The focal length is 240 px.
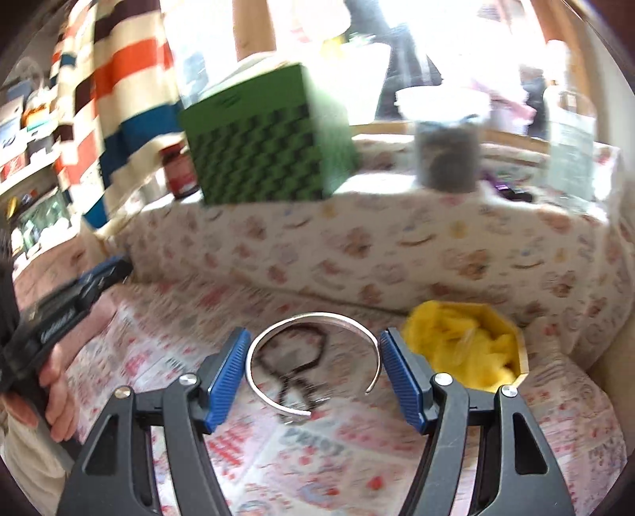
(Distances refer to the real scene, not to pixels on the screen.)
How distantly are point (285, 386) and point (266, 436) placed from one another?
0.06 m

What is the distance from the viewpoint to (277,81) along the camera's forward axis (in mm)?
161

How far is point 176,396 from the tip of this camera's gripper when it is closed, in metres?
0.08

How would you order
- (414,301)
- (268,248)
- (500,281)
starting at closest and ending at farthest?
(500,281) < (414,301) < (268,248)

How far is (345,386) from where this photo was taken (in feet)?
0.67

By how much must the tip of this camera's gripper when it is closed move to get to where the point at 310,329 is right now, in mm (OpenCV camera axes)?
(-7, 34, 145)

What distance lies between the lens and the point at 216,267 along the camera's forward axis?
1.276 ft

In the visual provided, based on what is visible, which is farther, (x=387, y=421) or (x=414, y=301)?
(x=414, y=301)

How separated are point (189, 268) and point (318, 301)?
0.900 feet

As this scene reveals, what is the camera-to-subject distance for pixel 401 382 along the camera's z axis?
80mm

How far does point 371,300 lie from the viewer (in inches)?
11.57

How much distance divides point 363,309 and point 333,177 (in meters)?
0.16

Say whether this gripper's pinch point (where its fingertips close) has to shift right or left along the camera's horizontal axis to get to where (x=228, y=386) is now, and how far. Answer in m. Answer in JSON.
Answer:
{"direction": "left", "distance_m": 0.034}

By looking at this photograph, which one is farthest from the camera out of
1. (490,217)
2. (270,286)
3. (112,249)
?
(112,249)

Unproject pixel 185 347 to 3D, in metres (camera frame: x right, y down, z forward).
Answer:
(-0.166, 0.100, 0.266)

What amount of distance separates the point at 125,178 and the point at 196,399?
0.42 m

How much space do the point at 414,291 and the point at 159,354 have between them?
32.8cm

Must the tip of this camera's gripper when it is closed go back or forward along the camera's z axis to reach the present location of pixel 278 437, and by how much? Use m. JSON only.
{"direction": "forward", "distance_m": 0.039}

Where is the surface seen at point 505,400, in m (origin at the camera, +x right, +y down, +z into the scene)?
(0.063, 0.044, 0.053)

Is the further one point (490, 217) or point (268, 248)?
point (268, 248)

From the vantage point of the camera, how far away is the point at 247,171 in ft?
0.75

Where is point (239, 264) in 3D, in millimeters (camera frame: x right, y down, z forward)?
(-117, -5, 359)

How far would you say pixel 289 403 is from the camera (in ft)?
0.65

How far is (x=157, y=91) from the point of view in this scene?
0.25 metres

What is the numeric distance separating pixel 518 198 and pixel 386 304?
0.20m

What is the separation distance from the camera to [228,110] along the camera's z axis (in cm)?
19.2

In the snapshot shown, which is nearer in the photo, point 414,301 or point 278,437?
point 278,437
